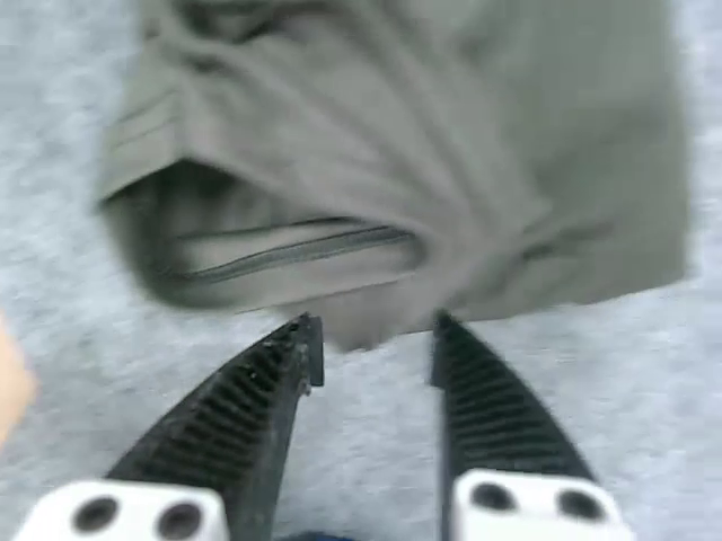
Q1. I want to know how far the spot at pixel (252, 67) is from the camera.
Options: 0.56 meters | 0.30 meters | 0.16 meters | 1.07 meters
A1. 0.16 meters

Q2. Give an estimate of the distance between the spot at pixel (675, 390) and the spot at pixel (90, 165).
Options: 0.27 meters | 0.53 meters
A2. 0.27 meters

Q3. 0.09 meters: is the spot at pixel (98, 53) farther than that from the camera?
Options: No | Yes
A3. Yes

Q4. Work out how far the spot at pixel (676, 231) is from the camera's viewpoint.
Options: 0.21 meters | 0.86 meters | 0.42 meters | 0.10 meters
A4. 0.21 meters

